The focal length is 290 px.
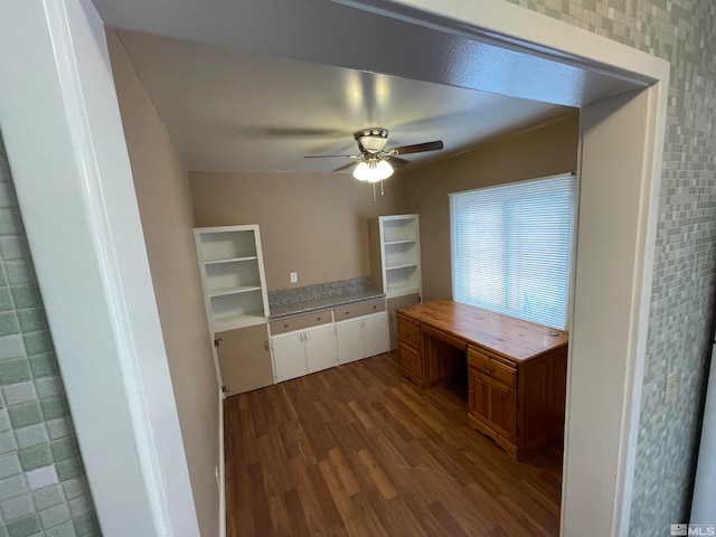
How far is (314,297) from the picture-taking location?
3951 millimetres

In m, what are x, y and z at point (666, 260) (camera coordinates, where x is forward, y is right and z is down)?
(0.94, 0.99, -0.03)

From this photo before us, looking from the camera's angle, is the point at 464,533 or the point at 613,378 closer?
the point at 613,378

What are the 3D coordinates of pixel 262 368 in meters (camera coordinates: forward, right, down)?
(3.33, -1.09, 1.14)

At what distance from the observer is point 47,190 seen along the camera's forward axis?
1.12ft

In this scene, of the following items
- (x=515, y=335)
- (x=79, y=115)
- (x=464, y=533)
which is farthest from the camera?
(x=515, y=335)

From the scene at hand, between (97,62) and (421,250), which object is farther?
(421,250)

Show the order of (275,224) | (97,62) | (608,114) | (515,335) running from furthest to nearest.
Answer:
1. (275,224)
2. (515,335)
3. (608,114)
4. (97,62)

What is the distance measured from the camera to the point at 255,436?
2607 mm

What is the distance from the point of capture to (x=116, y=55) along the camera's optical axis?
94 cm

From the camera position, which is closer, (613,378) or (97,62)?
(97,62)

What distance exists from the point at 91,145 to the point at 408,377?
3.39 meters

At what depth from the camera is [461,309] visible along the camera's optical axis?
3.26m

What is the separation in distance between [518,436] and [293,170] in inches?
135

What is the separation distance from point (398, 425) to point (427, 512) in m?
0.79

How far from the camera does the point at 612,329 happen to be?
3.04 feet

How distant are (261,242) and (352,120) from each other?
80.3 inches

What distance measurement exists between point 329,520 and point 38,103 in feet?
7.61

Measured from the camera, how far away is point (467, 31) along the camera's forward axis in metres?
0.52

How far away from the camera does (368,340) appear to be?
12.7ft

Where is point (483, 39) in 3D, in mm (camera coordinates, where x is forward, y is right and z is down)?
(543, 234, -425)

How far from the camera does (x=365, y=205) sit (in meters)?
4.10

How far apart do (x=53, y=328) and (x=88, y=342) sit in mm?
41
